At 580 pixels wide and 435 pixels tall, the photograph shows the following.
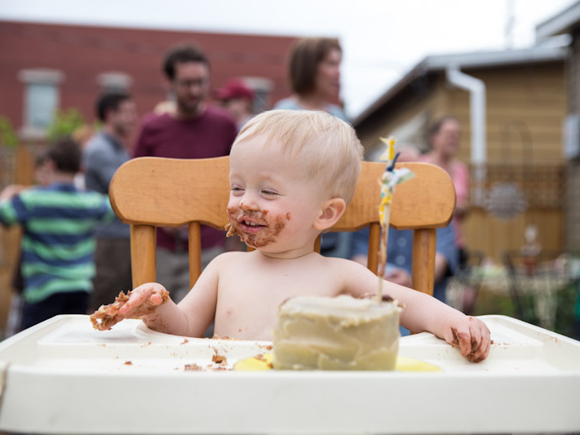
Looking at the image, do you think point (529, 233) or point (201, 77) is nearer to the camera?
point (201, 77)

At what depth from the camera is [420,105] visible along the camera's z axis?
42.4 feet

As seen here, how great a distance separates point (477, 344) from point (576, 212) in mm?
9101

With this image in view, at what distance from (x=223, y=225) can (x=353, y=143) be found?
40cm

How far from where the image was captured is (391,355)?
89 cm

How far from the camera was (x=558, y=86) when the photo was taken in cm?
1145

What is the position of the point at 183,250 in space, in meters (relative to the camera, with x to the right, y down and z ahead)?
(-0.53, 0.17, 3.23)

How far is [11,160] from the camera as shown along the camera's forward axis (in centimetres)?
804

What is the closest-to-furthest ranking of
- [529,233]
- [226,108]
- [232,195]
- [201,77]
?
[232,195]
[201,77]
[226,108]
[529,233]

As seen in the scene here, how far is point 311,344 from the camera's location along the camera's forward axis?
2.86ft

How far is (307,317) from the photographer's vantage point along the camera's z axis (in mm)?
870

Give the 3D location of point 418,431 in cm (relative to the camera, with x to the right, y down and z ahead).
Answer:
(15, 25, 76)

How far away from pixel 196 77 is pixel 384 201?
279 centimetres

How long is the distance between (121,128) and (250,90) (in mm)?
1139

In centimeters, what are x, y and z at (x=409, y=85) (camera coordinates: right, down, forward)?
(236, -261, 1269)

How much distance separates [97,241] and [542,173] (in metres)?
8.82

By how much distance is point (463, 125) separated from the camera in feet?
37.1

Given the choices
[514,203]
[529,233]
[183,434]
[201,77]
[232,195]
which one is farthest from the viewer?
[514,203]

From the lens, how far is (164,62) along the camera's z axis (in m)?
3.63

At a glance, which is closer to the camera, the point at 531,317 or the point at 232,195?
the point at 232,195

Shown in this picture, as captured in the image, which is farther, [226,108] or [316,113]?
[226,108]

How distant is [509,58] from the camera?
10800 millimetres

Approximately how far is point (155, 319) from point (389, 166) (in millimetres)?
624
